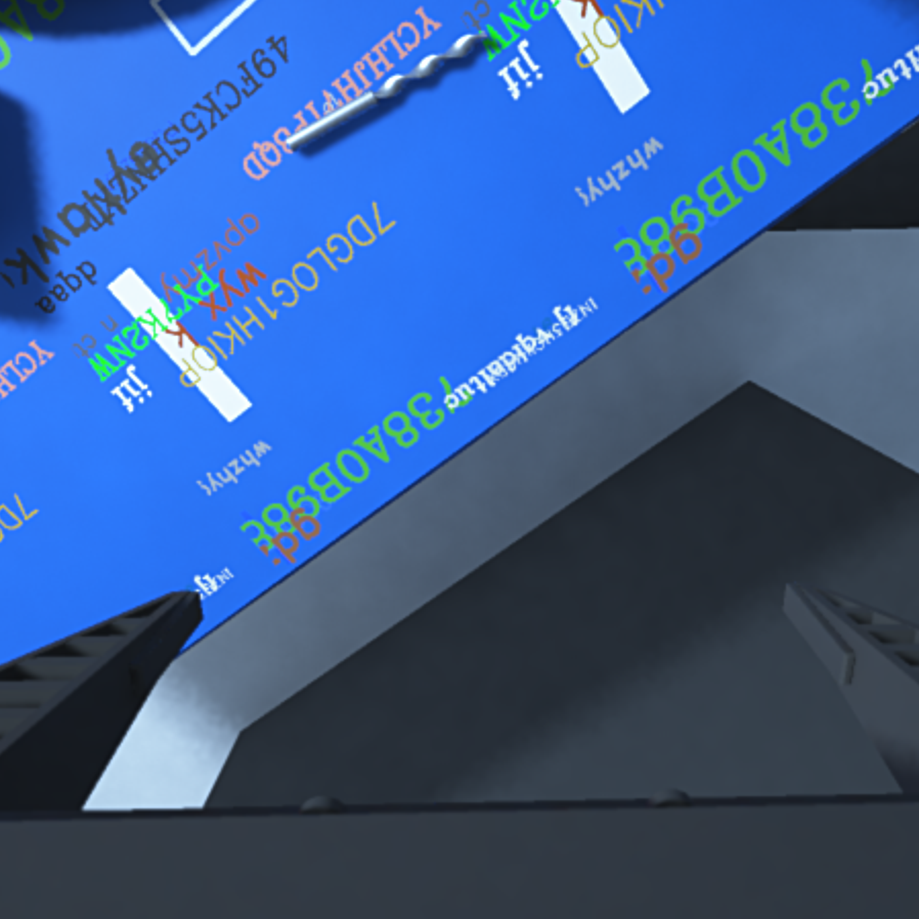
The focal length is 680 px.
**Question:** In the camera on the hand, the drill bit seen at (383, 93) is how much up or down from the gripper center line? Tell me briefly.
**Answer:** 4.1 in up relative to the gripper axis.

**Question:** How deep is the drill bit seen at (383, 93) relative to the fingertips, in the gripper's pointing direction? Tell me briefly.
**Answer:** Roughly 4.4 in.

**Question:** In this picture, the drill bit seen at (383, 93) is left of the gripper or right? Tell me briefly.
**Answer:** My answer: left.

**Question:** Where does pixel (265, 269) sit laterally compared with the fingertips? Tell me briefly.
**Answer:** Looks like 2.9 in to the left.

